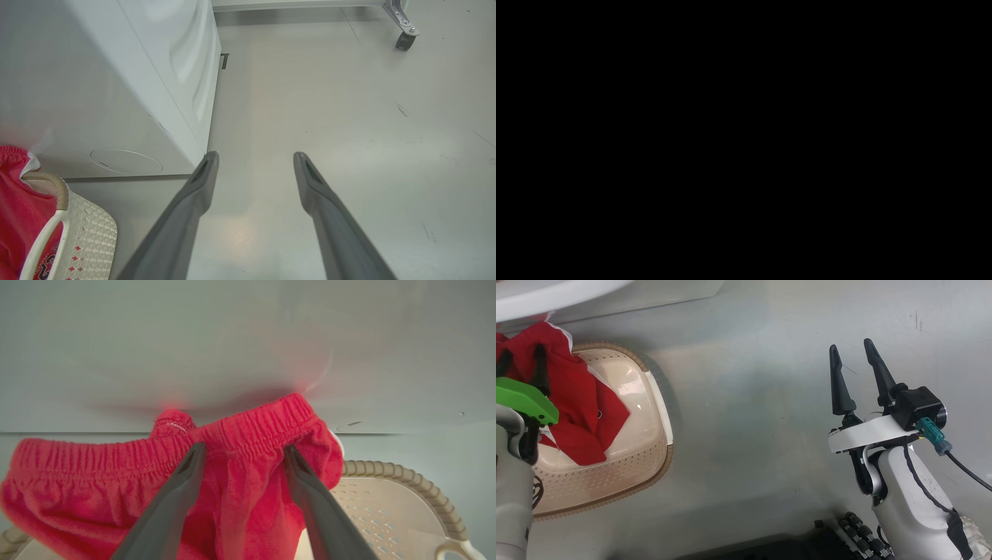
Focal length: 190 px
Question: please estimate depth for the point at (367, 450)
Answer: approx. 260 mm

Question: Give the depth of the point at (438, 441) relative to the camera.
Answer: approx. 287 mm

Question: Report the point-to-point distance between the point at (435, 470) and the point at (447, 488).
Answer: approx. 32 mm

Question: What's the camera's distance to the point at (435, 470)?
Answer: approx. 272 mm

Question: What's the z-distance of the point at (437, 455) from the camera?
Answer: approx. 279 mm

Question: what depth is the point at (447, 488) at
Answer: approx. 268 mm

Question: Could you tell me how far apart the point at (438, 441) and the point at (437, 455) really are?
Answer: approx. 24 mm

